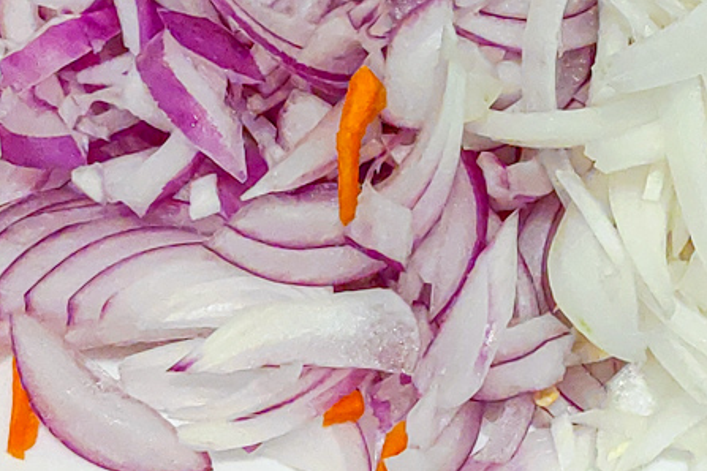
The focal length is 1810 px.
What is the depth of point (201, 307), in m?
0.351
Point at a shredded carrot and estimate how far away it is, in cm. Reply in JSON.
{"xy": [353, 136], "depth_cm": 35.4}
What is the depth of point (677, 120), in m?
0.342
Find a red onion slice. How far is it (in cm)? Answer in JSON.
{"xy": [315, 334], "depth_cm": 34.4}
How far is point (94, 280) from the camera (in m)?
0.356
